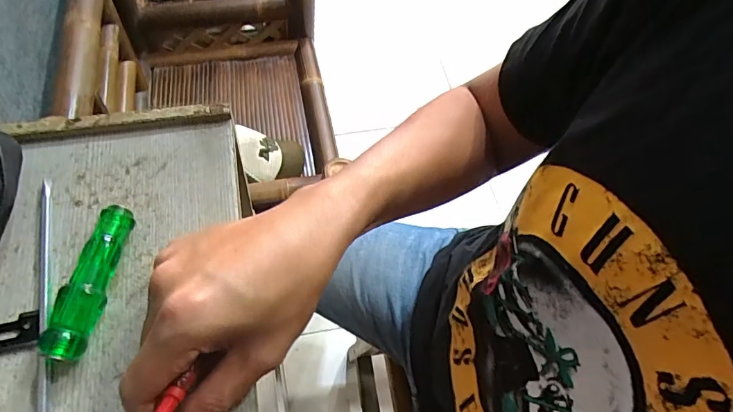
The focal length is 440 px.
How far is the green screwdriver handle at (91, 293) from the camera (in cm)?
27.3
